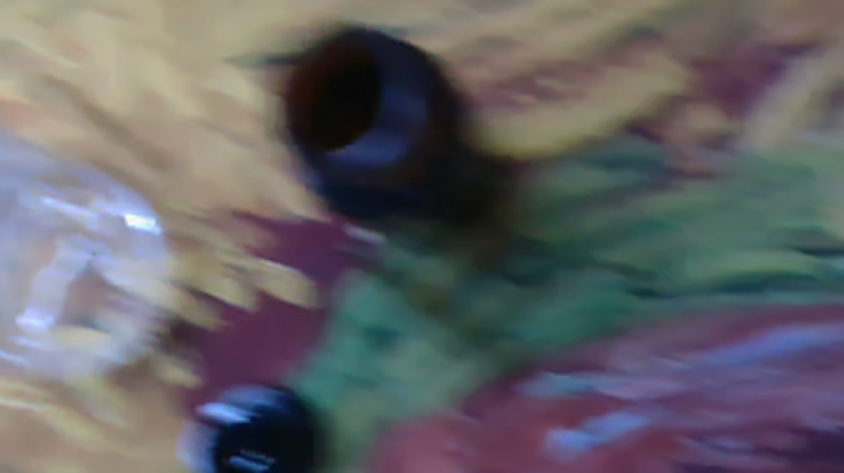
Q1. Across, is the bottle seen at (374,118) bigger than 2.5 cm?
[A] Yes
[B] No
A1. A

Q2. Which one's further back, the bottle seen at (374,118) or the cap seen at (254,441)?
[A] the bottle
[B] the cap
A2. B

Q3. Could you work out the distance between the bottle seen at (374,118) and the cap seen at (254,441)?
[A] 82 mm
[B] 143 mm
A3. B

